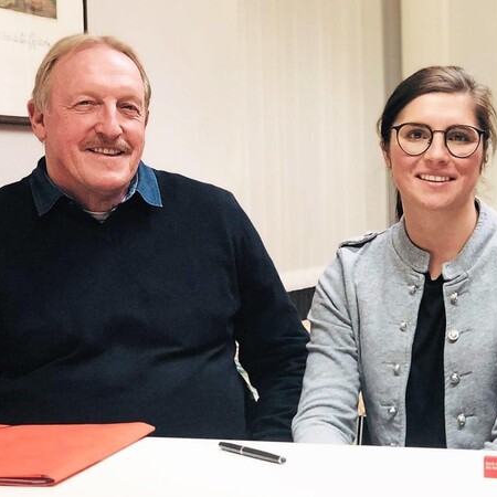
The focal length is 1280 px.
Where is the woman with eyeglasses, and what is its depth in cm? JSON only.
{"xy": [442, 295], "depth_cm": 206.1}
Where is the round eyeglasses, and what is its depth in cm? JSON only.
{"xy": [452, 138], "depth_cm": 206.5}
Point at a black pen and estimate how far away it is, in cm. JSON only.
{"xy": [252, 453], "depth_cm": 169.4}
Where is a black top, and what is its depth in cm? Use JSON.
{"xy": [426, 373], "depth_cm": 205.1}
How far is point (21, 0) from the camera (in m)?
2.389
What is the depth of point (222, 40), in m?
3.041
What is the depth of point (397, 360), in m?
2.038
